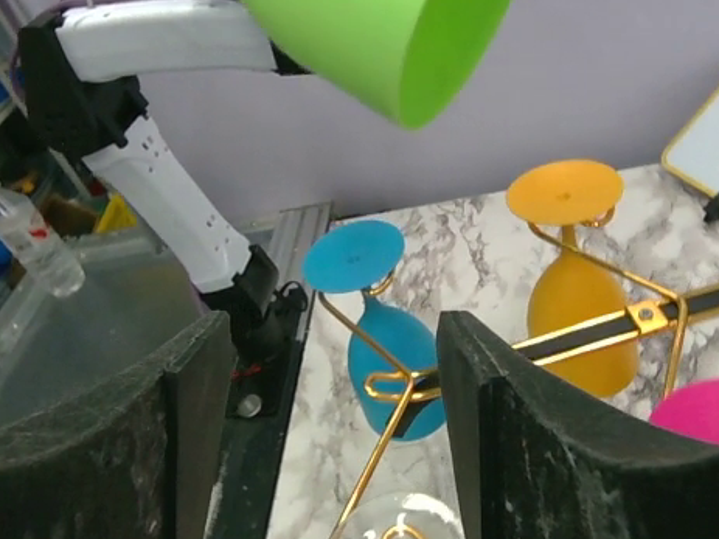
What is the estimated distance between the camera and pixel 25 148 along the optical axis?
9.606 ft

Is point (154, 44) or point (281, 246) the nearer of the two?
point (154, 44)

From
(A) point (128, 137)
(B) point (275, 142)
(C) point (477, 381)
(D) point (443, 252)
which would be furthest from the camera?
(B) point (275, 142)

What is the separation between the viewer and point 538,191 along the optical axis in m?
0.416

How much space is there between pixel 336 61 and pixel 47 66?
15.53 inches

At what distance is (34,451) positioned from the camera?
2.67 inches

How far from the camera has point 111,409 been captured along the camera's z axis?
0.283 ft

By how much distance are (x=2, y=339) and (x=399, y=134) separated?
703mm

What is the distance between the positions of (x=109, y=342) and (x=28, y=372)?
13.0cm

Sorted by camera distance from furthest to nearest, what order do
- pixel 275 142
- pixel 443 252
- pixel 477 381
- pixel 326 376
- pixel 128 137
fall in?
pixel 275 142 → pixel 443 252 → pixel 326 376 → pixel 128 137 → pixel 477 381

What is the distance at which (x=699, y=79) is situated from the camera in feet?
2.534

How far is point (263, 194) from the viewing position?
97.7cm

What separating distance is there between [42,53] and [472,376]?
49.2cm

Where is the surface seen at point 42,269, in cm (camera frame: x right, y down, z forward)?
(-50.7, 0.0, 97.6)

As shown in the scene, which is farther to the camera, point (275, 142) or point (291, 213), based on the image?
point (291, 213)

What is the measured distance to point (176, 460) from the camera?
10.2 centimetres

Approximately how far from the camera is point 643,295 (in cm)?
67.1

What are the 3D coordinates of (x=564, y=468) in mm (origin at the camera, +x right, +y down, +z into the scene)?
(21, 20, 63)

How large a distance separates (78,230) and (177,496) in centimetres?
265.1

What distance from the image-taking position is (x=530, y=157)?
877 mm

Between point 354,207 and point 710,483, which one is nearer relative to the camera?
point 710,483

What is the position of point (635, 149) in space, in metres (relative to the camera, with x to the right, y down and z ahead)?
(0.390, -0.169, 0.851)
